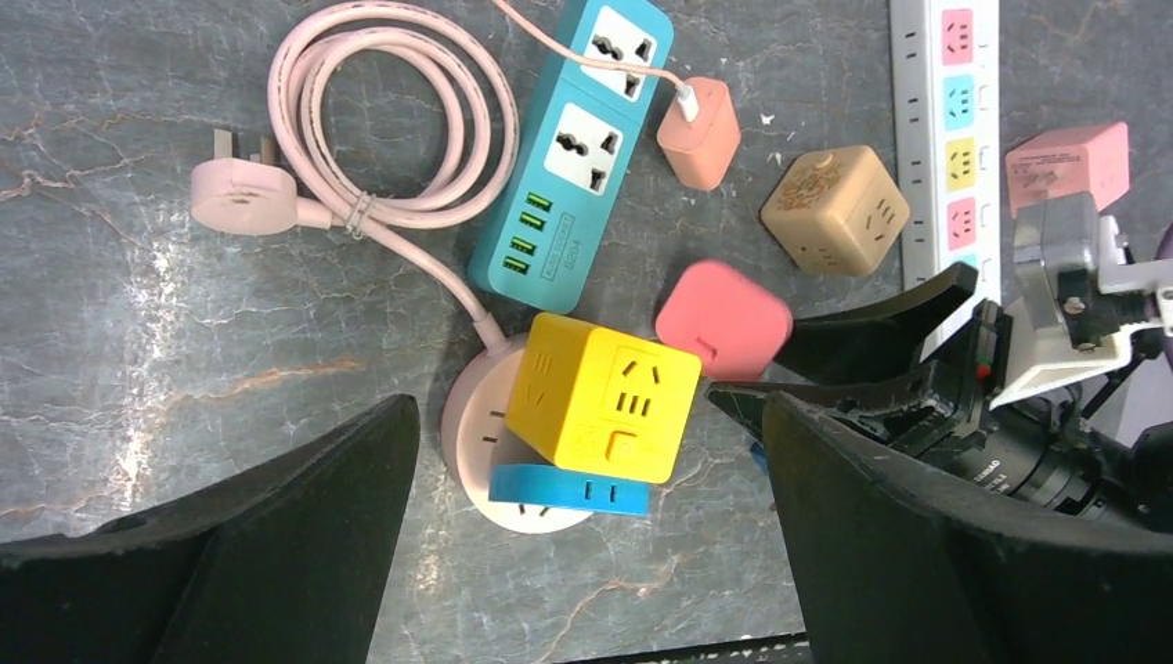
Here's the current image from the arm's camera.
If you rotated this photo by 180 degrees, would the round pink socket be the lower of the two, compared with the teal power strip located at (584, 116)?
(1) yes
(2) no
(2)
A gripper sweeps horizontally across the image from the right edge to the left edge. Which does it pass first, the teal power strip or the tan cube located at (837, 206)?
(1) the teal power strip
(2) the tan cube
(2)
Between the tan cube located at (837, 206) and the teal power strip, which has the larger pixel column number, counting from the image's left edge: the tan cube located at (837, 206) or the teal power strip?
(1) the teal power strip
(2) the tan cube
(2)
